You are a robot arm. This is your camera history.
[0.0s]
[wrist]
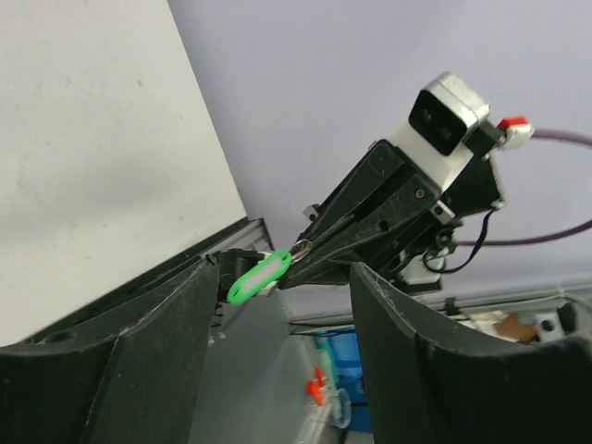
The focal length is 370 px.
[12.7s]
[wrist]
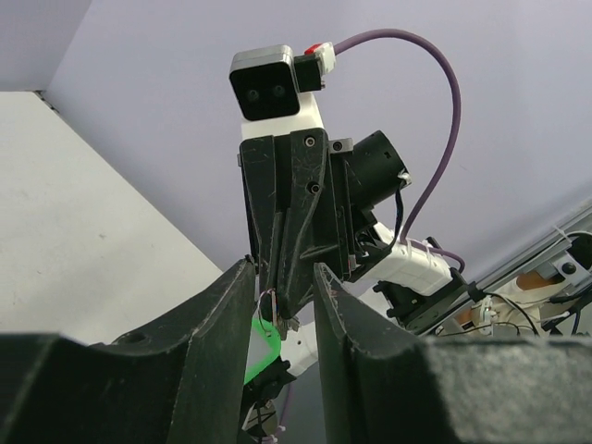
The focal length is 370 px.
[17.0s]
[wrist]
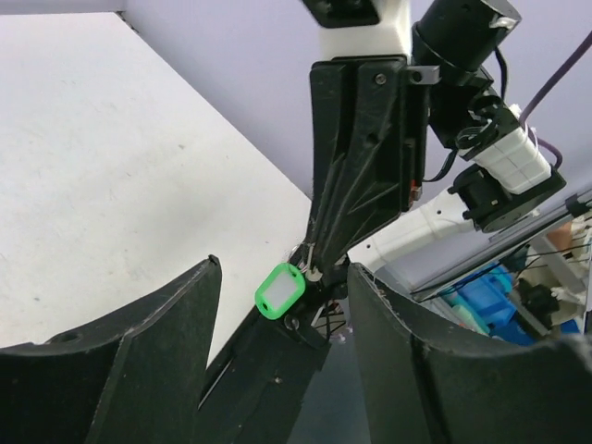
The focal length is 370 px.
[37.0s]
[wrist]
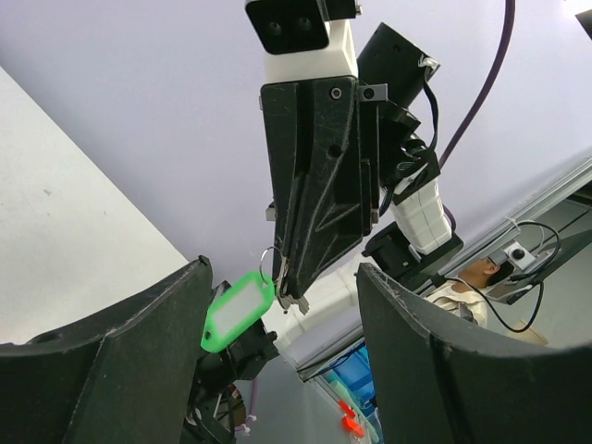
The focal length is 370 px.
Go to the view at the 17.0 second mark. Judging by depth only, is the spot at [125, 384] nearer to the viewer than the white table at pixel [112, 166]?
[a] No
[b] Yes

[b] Yes

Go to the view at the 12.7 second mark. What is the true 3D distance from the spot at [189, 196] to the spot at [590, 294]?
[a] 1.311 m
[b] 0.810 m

[b] 0.810 m

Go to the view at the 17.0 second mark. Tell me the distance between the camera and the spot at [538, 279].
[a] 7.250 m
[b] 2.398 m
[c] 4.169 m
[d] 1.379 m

[d] 1.379 m

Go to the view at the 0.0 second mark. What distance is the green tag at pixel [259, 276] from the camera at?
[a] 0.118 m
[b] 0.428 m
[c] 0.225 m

[c] 0.225 m

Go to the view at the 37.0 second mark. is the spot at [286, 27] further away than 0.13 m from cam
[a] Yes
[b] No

[a] Yes

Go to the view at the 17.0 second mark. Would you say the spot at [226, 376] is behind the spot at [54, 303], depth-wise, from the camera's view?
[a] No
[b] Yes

[b] Yes

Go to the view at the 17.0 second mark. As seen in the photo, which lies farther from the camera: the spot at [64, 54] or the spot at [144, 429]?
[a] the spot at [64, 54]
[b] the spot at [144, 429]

[a] the spot at [64, 54]

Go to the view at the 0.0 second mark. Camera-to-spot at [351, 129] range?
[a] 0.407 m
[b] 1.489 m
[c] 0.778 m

[c] 0.778 m

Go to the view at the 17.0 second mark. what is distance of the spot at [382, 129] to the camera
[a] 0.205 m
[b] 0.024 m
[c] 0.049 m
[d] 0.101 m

[a] 0.205 m

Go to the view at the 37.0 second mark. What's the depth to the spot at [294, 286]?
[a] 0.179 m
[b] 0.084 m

[a] 0.179 m

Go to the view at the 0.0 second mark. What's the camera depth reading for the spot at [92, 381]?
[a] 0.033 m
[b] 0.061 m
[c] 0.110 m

[b] 0.061 m

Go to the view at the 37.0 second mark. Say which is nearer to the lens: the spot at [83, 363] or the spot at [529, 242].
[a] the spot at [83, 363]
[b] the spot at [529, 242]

[a] the spot at [83, 363]

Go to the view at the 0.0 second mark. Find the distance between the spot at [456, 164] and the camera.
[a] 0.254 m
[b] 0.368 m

[a] 0.254 m

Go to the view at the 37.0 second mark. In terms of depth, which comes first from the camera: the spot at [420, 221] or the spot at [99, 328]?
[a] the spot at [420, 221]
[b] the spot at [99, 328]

[b] the spot at [99, 328]

